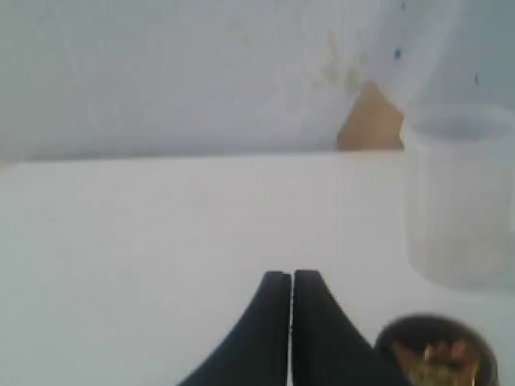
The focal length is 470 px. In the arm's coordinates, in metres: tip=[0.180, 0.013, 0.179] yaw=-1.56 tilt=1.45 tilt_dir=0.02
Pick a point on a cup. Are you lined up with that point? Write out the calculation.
Cup: at (462, 148)
Going straight down, the gripper lands: below the picture
Offset right in the picture ≈ 0.135 m
Offset up in the picture ≈ 0.251 m
Picture right, in the arm's axes = (cos(yaw), sin(yaw)) = (cos(-1.56), sin(-1.56)) = (0.011, -1.000)
Picture up, in the arm's axes = (-sin(yaw), cos(yaw)) = (1.000, 0.011)
Move = offset right × picture right + offset up × picture up = 0.135 × (0.011, -1.000) + 0.251 × (1.000, 0.011) = (0.252, -0.132) m
Goal = tip + move = (0.180, 0.013) + (0.252, -0.132) = (0.432, -0.119) m
Distance to move = √(0.252² + (-0.132)²) = 0.284 m
Lined up (within 0.02 m)? 0.284 ≥ 0.02, so no
